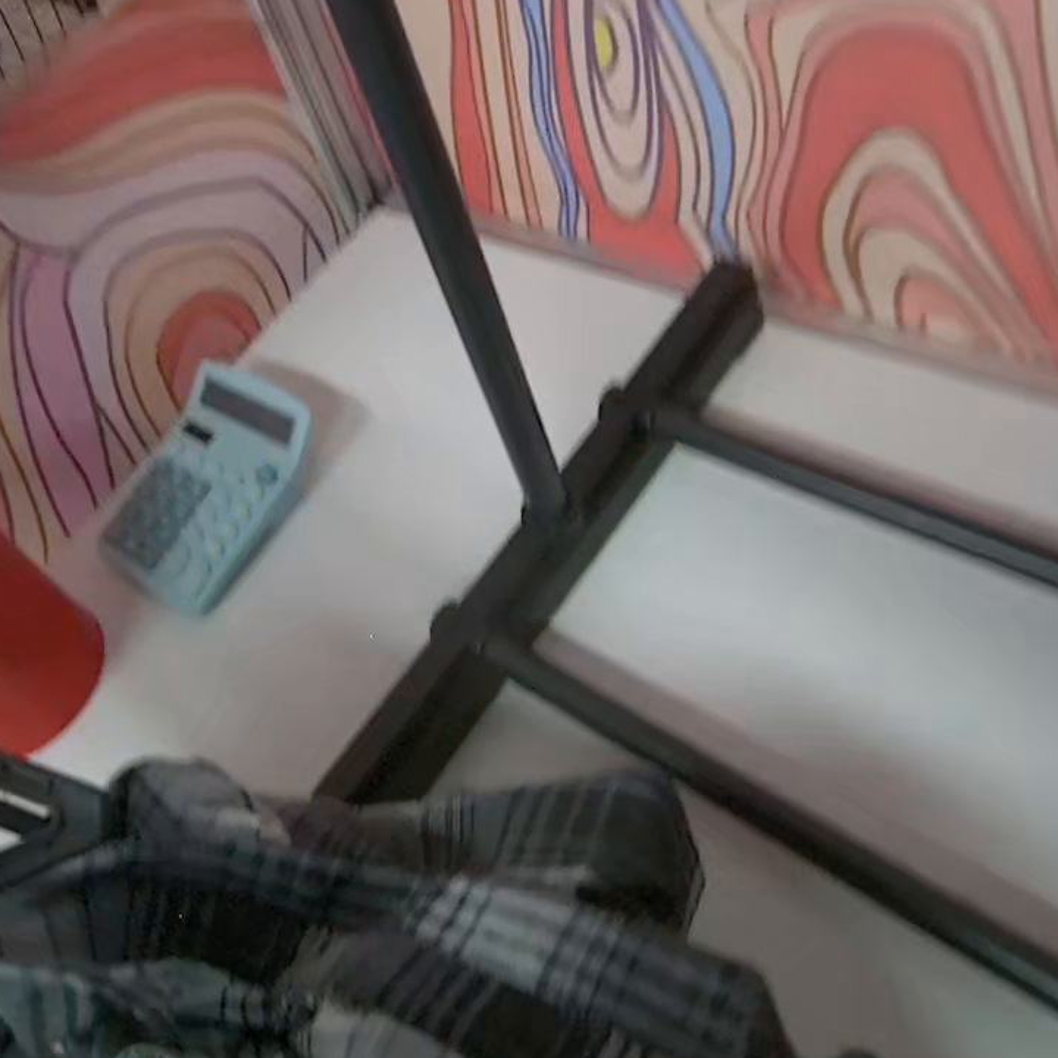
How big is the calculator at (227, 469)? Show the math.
Physical span ≈ 15.2 cm
Endpoints: (148, 595), (280, 386)
Apparent span = √((280 - 148)² + (595 - 386)²) = 247 px
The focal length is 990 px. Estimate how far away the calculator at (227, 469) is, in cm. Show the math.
Distance = focal length × physical span / apparent span = 990 × 15.2 / 247 = 60.9 cm
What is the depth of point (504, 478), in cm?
60.5
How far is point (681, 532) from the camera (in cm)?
54.3
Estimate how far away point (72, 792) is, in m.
0.30
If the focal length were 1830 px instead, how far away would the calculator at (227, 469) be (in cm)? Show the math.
Distance = focal length × physical span / apparent span = 1830 × 15.2 / 247 = 112.6 cm
